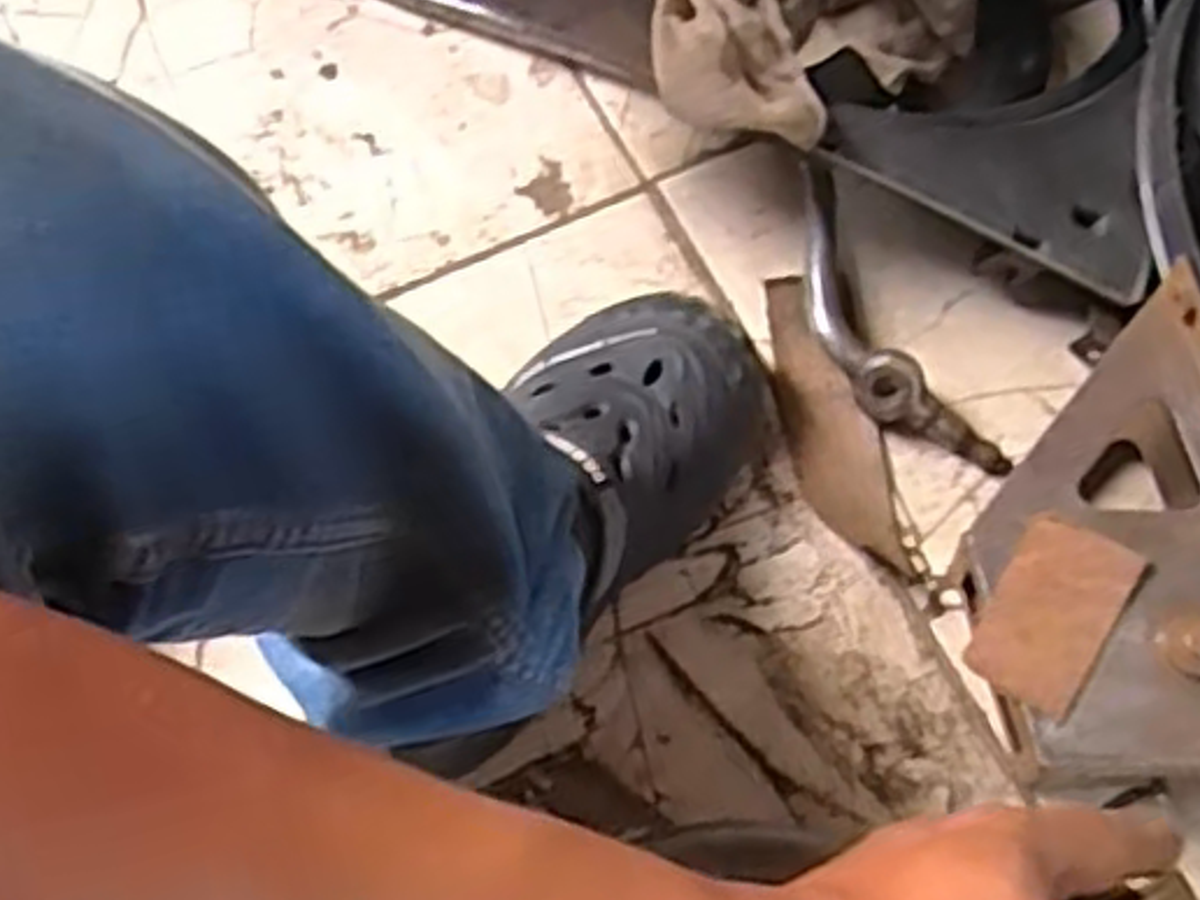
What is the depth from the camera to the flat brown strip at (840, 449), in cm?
70.1
